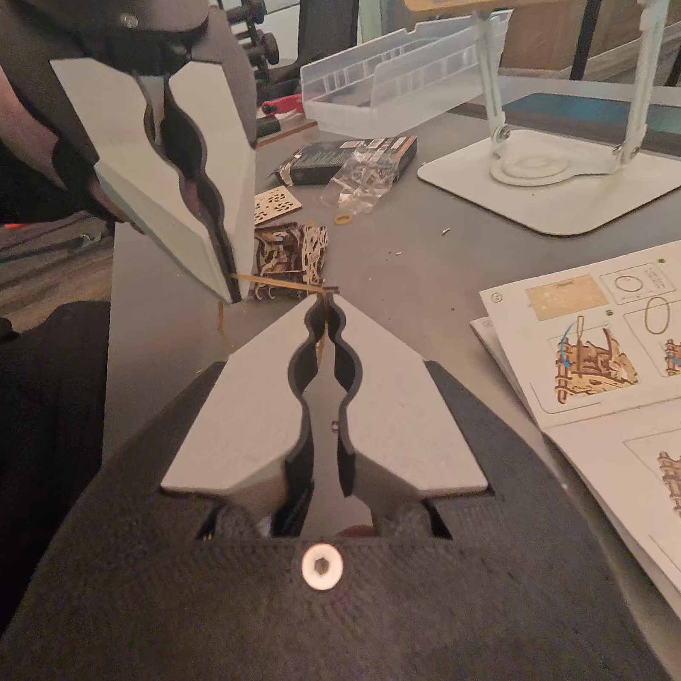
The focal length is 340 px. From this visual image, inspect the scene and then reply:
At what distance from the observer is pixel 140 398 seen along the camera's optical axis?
0.863 feet

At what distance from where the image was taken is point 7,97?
0.509 ft

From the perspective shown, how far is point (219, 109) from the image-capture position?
0.452 ft

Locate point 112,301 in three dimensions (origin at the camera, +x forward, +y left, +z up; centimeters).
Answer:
(37.0, 25.4, 4.5)

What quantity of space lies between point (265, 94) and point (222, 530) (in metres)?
1.014

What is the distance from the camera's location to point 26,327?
1.665 m

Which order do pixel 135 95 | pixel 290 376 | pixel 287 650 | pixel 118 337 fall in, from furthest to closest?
1. pixel 118 337
2. pixel 135 95
3. pixel 290 376
4. pixel 287 650

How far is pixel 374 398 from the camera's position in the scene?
0.084m

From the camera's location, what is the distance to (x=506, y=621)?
4.7cm

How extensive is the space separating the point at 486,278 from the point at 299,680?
0.938 ft

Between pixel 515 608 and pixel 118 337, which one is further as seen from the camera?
pixel 118 337

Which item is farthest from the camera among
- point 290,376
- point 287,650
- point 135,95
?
point 135,95

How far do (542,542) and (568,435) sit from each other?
5.94 inches

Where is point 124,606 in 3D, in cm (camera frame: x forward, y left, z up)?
(4.5, 2.8, -3.5)

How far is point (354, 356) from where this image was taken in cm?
9.8

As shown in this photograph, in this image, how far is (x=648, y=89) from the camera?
280 mm

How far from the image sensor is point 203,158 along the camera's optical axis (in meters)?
0.131

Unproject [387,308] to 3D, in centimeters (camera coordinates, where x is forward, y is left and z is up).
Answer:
(28.1, -3.7, 2.7)

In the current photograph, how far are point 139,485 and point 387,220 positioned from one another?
1.182 ft

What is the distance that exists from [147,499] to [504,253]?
0.313 m

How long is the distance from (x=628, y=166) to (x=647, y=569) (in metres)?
0.369
